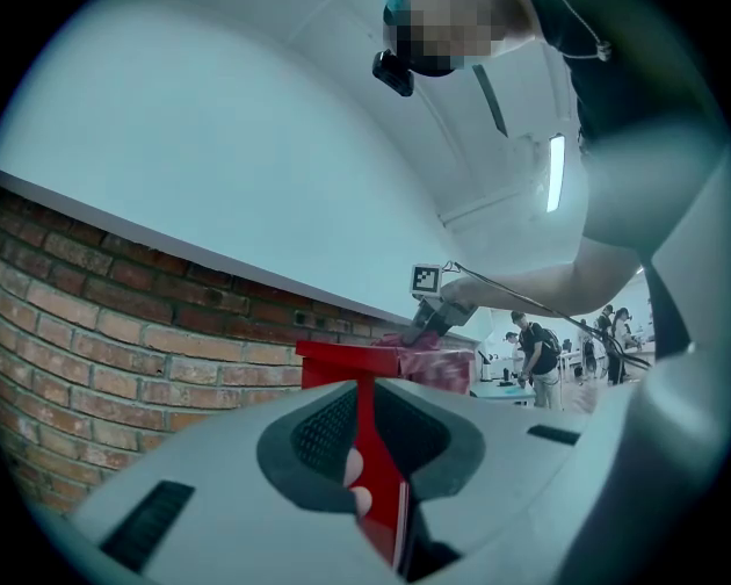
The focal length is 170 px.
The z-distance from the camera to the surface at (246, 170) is 31.8 cm.
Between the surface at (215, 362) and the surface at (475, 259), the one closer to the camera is the surface at (215, 362).
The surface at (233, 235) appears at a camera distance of 28.5 cm.
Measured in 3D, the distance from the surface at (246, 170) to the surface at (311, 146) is 32.1 cm.
